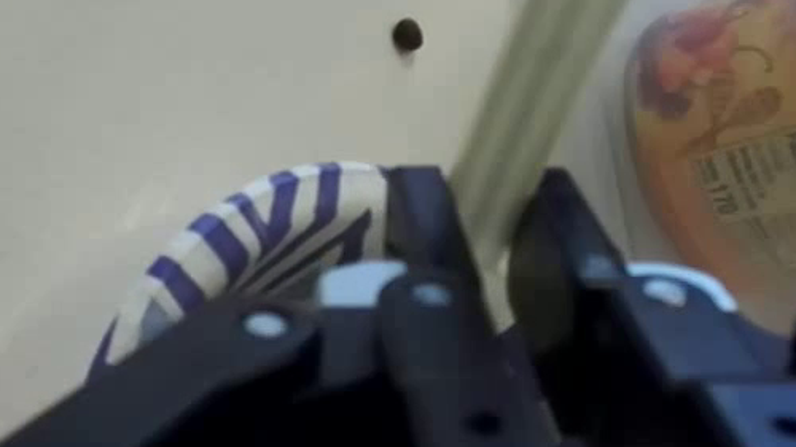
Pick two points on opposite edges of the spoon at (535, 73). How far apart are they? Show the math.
Physical size ≈ 1.1 cm
Opposite edges: (498, 55), (576, 94)
Size in pixels = √((576 − 498)² + (94 − 55)²) = 87 px
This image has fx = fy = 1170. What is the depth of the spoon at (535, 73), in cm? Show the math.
Distance = focal length × physical size / size in pixels = 1170 × 1.1 / 87 = 14.8 cm
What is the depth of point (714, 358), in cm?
11.5
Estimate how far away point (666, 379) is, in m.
0.11
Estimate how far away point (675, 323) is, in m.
0.12
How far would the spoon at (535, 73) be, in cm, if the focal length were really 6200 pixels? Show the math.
Distance = focal length × physical size / size in pixels = 6200 × 1.1 / 87 = 78.4 cm
